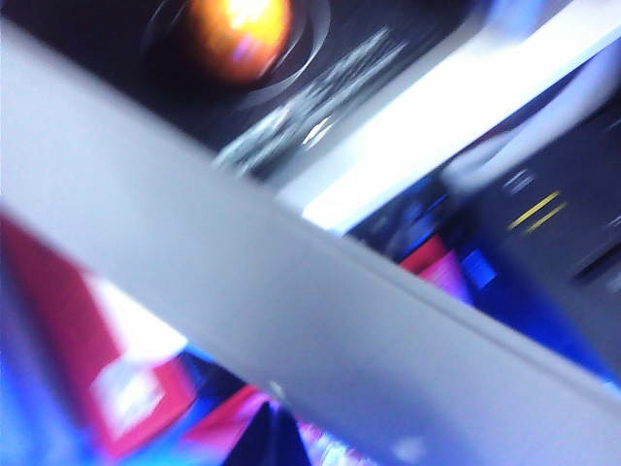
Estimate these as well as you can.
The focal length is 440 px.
Question: how far forward must the claw go to be level with the orange located at (238, 33)
Give it in millimetres.
Answer: Roughly 310 millimetres.

Question: Can you see if the orange located at (238, 33) is left of the fingertips?
Answer: Yes.

Question: What up/down adjustment of the end effector, in its own frame, centers it on the orange located at (238, 33)? Give it in millimetres.
Answer: 49 millimetres up relative to the gripper axis.

